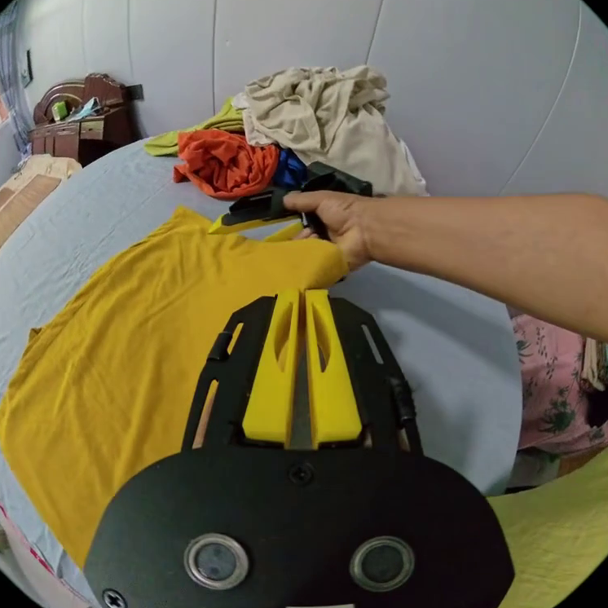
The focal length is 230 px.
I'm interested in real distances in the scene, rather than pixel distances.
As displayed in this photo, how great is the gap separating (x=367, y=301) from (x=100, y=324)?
18.18 inches

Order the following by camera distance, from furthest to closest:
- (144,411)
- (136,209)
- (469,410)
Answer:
(136,209) → (469,410) → (144,411)

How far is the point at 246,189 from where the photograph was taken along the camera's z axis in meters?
0.474

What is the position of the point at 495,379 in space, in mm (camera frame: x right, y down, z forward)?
(398, 160, 368)

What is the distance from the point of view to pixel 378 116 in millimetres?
368

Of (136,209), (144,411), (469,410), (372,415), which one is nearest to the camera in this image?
(372,415)

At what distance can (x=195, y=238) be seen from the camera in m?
0.398

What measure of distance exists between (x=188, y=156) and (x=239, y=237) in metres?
0.241

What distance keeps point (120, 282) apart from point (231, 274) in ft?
0.664

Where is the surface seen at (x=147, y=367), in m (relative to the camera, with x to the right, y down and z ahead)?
(-0.221, 0.091, 0.274)

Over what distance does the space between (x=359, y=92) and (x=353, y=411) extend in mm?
547

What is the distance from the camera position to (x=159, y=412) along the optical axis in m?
0.250

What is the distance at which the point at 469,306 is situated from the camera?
0.460m

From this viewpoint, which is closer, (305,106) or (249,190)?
(305,106)

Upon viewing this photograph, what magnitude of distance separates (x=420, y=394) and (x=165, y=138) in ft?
3.197

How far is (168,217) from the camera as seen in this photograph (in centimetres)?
43.3

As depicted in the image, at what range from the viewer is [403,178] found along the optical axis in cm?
41.7

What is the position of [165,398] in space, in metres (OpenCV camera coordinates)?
(-0.184, 0.128, 0.260)

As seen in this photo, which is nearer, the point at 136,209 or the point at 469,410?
the point at 469,410

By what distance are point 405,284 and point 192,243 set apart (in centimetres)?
42.9

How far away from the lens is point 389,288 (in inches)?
17.28

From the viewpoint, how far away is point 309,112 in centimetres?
36.3

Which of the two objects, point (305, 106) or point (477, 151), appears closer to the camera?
point (305, 106)
